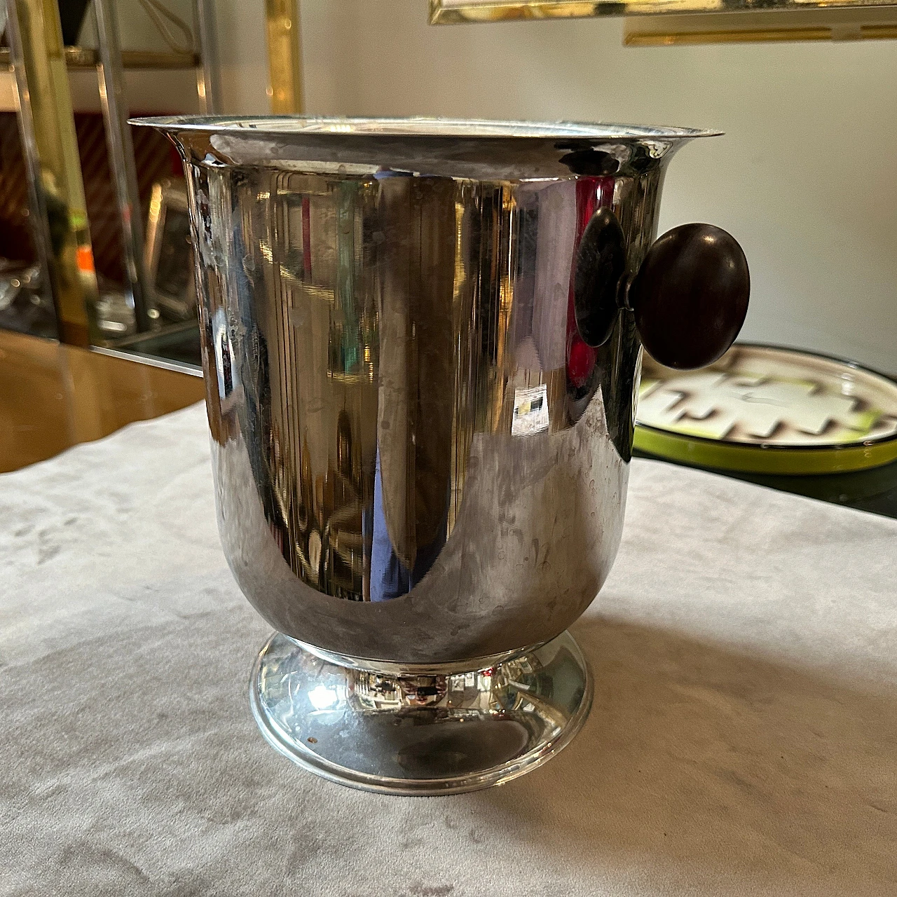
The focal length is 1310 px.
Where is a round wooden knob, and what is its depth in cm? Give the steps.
Pixel: (689, 296)
Edges: (672, 366), (708, 224)
Apparent size = √((708 - 672)² + (366 - 224)²) = 146 px
Real size ≈ 4.6 cm
Distance from the camera = focal length × real size / apparent size = 1310 × 4.6 / 146 = 41.3 cm
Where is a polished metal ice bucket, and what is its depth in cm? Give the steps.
Pixel: (431, 413)
Edges: (398, 790), (457, 123)
Apparent size = √((457 - 398)² + (790 - 123)²) = 670 px
Real size ≈ 21.8 cm
Distance from the camera = focal length × real size / apparent size = 1310 × 21.8 / 670 = 42.6 cm
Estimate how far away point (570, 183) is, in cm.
40.9
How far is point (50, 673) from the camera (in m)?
0.487
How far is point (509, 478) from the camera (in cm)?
43.0
